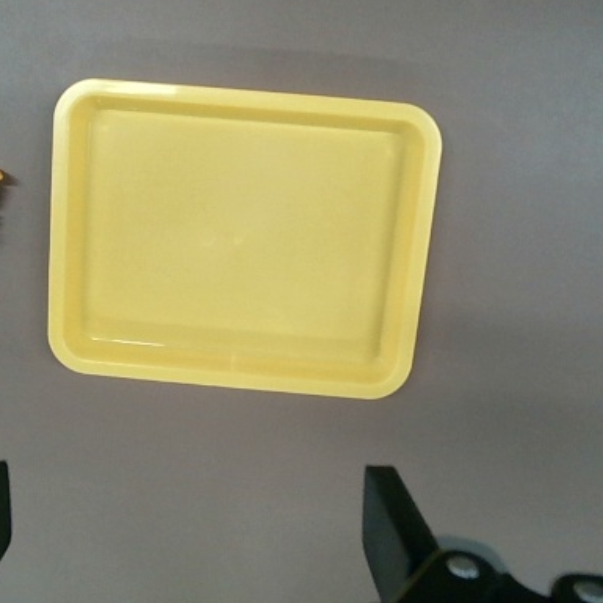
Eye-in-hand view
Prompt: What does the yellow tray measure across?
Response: That'd be about 332 millimeters.

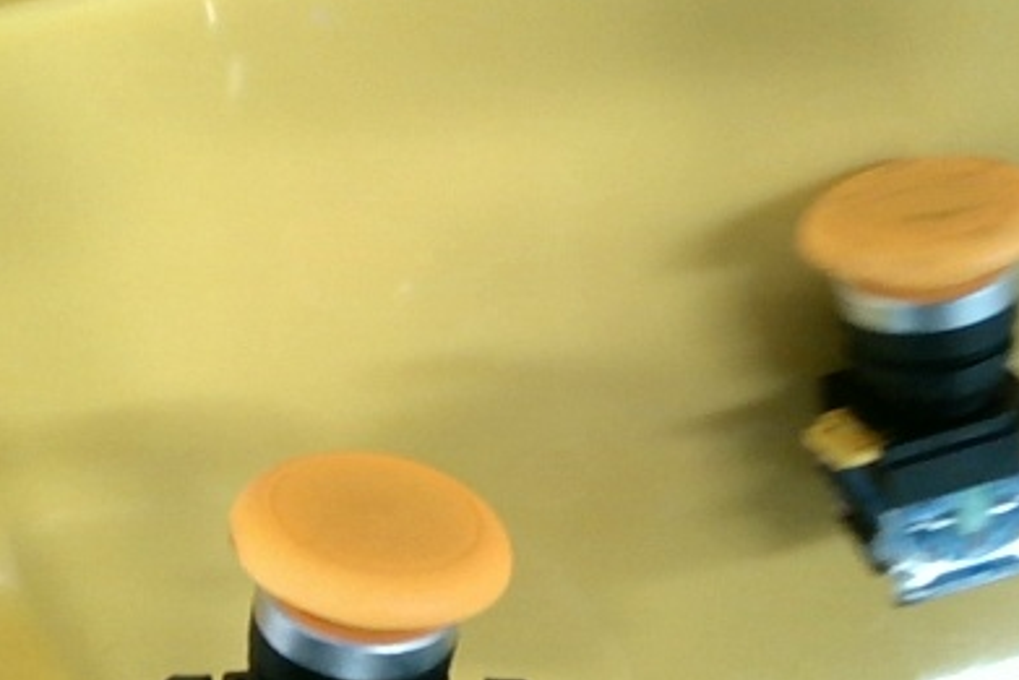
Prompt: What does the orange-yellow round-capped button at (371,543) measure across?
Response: That'd be about 35 millimeters.

